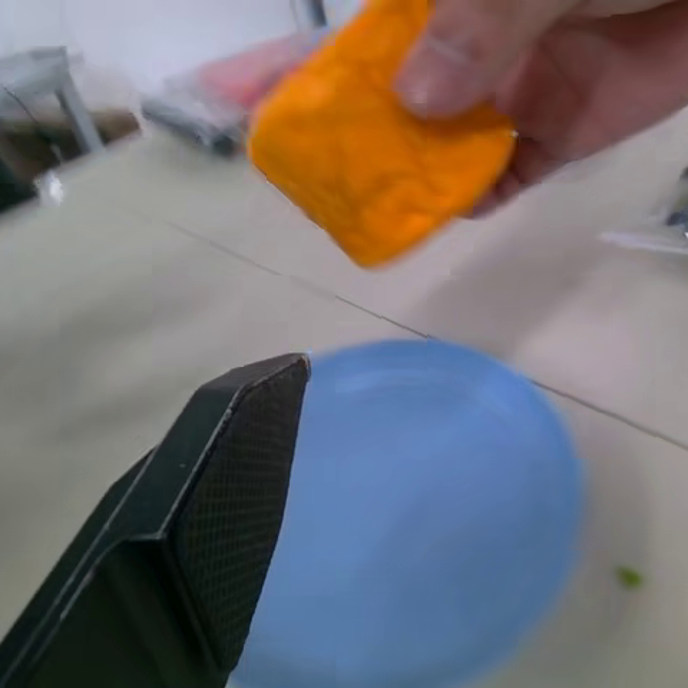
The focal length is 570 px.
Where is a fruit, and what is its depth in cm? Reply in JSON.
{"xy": [379, 142], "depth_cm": 14.9}
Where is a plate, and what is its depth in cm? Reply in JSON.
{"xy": [412, 515], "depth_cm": 29.2}
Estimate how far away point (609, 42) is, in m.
0.155
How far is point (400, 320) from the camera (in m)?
0.423
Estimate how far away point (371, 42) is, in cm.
14.1
